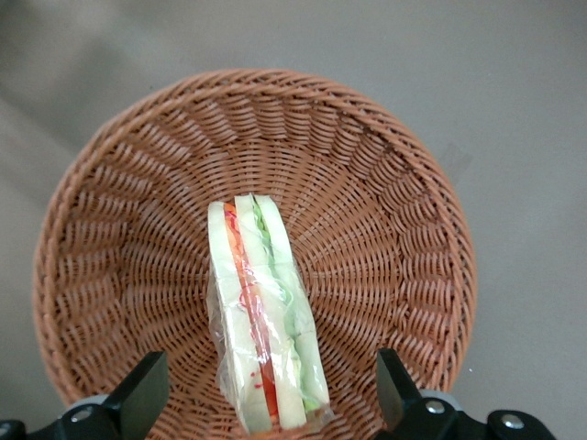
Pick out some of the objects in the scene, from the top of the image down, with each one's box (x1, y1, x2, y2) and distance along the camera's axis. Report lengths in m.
brown wicker basket: [34, 70, 476, 439]; 0.280 m
wrapped sandwich: [208, 194, 330, 434]; 0.192 m

